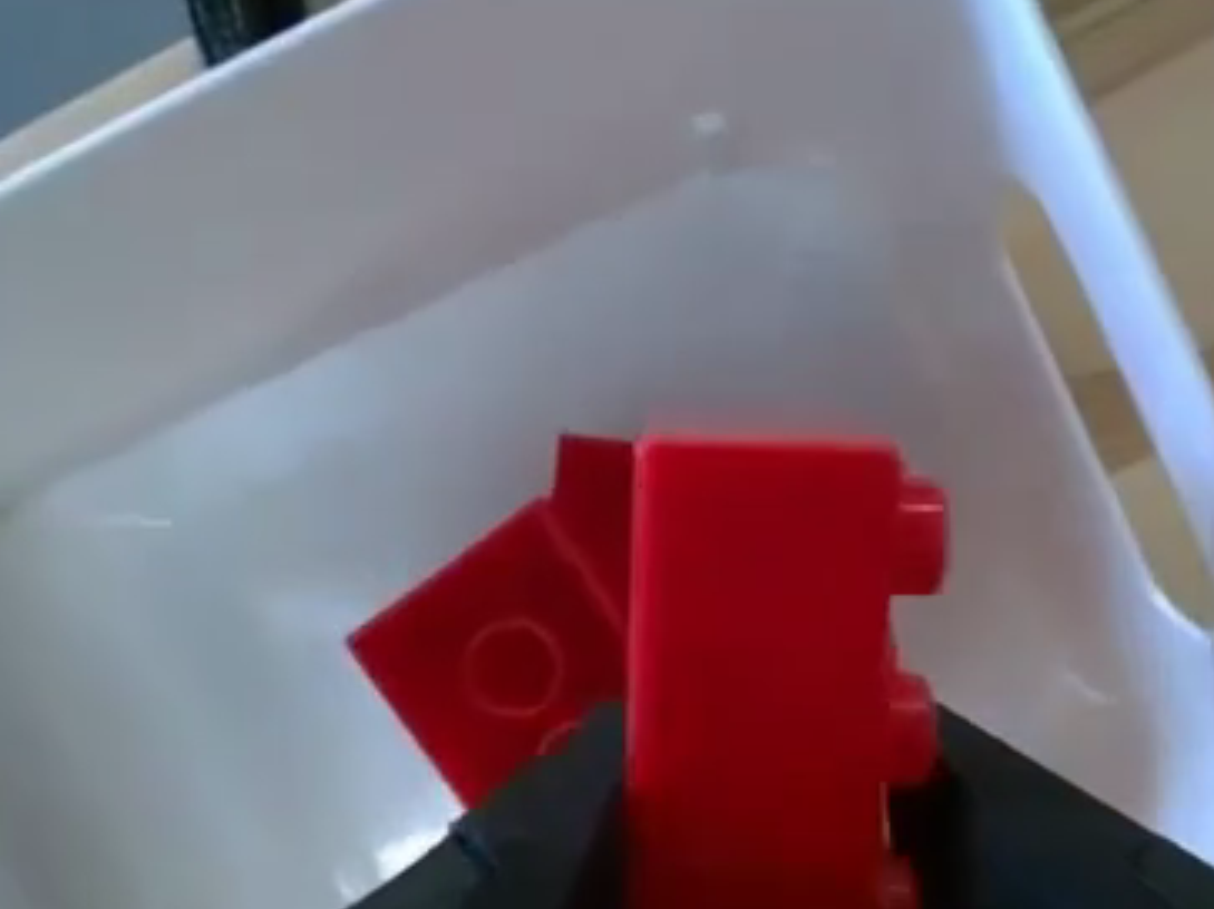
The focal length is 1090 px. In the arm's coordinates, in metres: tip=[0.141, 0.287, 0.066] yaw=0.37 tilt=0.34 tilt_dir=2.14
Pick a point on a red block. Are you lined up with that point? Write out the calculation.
Red block: at (757, 723)
Where the gripper would land: (784, 753)
Gap right in the picture ≈ -0.003 m
Gap up in the picture ≈ 0.006 m
Picture right, in the arm's axes = (cos(yaw), sin(yaw)) = (cos(0.37), sin(0.37)) = (0.932, 0.362)
Picture up, in the arm's axes = (-sin(yaw), cos(yaw)) = (-0.362, 0.932)
Move = gap right · picture right + gap up · picture up = -0.003 · (0.932, 0.362) + 0.006 · (-0.362, 0.932) = (-0.005, 0.005) m
Goal = tip + move = (0.141, 0.287) + (-0.005, 0.005) = (0.136, 0.292) m
Distance to move = √((-0.005)² + 0.005²) = 0.007 m
Lined up (within 0.02 m)? 0.007 < 0.02, so yes
